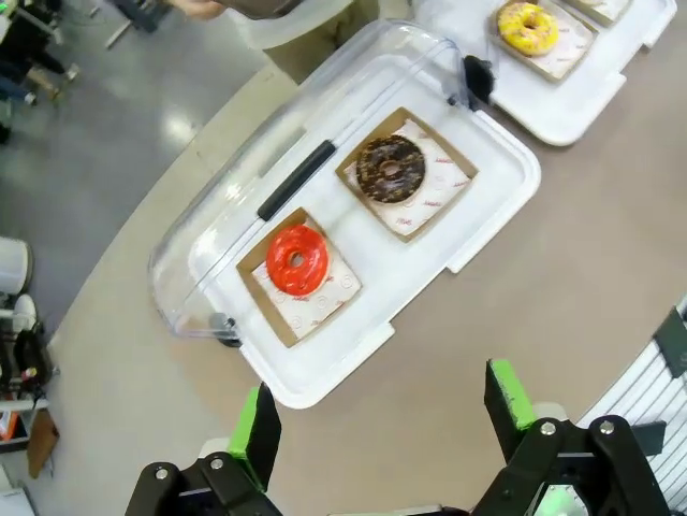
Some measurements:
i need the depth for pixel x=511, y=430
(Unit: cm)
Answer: 9.5
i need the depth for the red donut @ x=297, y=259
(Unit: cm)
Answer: 51.0
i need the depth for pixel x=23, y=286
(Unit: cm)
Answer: 213.7
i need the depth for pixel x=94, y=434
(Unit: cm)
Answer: 176.4
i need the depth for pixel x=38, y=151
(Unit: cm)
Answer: 238.0
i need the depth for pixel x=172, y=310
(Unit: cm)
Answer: 39.6
